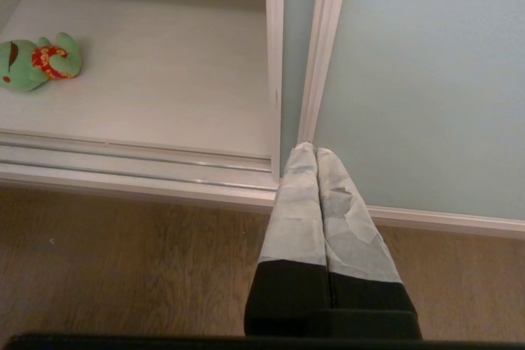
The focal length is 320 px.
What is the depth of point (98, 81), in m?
0.73
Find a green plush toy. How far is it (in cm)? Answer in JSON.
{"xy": [26, 64], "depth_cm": 66.1}
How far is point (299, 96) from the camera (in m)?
0.38
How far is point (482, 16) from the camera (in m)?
0.24
